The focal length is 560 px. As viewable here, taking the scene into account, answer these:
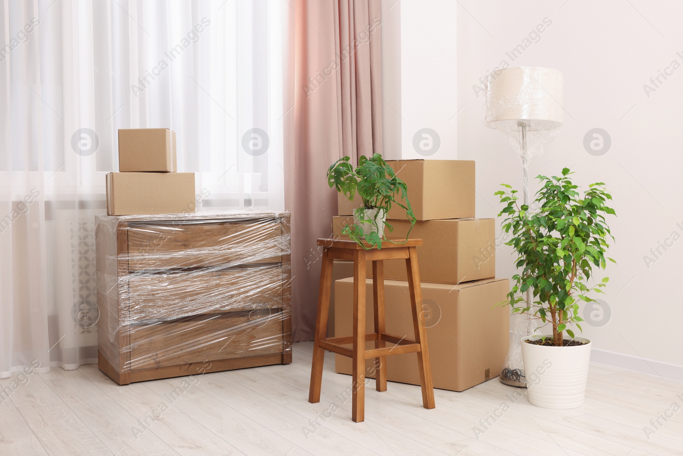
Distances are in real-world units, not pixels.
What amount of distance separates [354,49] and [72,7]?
54.9 inches

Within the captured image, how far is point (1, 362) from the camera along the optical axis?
92.2 inches

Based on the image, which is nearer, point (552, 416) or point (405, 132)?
point (552, 416)

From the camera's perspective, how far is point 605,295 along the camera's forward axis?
250 cm

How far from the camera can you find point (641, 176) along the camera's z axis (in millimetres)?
2348

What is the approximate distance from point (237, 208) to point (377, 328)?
1109 mm

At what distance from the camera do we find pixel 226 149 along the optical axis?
2.85m

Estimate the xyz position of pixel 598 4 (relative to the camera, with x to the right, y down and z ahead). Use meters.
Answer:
(1.15, -1.00, 2.49)

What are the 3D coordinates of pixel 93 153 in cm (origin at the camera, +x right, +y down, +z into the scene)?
(-114, -34, 256)

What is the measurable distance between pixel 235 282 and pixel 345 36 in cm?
150

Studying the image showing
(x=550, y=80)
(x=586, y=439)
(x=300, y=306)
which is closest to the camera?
(x=586, y=439)

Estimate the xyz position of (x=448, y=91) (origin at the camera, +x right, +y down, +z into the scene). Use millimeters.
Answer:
(602, -766, 3115)

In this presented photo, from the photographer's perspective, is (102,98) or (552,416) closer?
(552,416)

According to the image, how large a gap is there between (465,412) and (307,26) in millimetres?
2112

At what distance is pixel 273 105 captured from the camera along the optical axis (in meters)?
2.98

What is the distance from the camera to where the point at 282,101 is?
297cm

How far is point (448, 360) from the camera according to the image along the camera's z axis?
2119 millimetres

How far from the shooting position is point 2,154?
240 cm

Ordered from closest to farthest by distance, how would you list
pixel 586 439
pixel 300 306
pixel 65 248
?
pixel 586 439 < pixel 65 248 < pixel 300 306

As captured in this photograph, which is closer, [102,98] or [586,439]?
[586,439]

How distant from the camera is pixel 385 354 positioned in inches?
74.0

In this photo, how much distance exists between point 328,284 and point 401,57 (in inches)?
58.8

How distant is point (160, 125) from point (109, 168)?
0.32 meters
